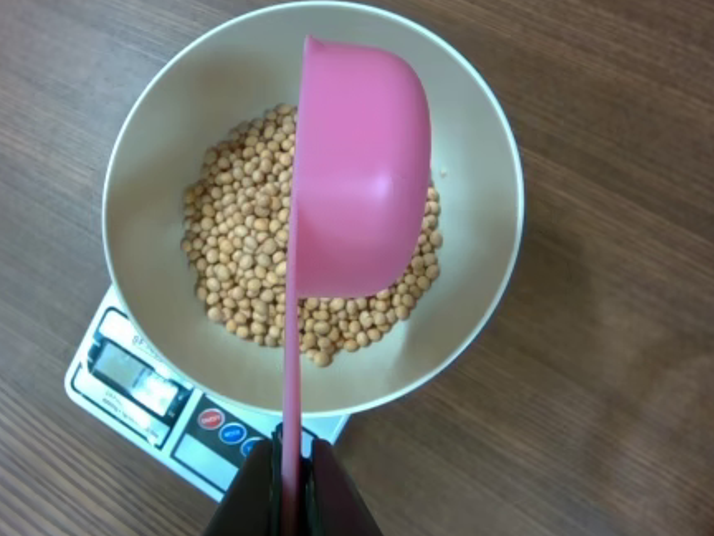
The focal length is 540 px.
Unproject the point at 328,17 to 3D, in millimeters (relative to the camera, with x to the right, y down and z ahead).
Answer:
(-13, -106, 228)

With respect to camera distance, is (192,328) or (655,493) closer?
(192,328)

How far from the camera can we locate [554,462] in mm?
290

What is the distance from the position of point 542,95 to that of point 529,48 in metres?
0.029

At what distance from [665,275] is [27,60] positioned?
41.2 cm

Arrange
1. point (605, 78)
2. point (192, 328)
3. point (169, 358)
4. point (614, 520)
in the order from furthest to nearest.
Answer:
1. point (605, 78)
2. point (614, 520)
3. point (192, 328)
4. point (169, 358)

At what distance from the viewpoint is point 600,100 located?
0.314 metres

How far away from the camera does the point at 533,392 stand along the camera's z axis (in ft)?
0.968

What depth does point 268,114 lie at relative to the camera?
270 millimetres

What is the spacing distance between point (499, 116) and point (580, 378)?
0.515 feet

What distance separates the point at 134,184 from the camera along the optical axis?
23.0cm

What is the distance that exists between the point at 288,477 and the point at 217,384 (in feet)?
0.460

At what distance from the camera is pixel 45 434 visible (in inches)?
12.00

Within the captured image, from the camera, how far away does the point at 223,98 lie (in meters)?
0.253

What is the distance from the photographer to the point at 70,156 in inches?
12.89

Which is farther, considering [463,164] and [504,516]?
[504,516]

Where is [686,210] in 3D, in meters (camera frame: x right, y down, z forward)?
(0.173, -0.030, 0.304)

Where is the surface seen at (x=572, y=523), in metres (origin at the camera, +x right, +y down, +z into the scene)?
(0.109, 0.130, 0.286)

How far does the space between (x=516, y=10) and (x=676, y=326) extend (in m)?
0.196

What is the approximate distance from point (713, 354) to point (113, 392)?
1.047ft

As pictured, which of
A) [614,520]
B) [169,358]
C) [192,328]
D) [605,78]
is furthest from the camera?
[605,78]

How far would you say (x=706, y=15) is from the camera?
31.7cm

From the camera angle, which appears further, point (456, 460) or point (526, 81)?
point (526, 81)
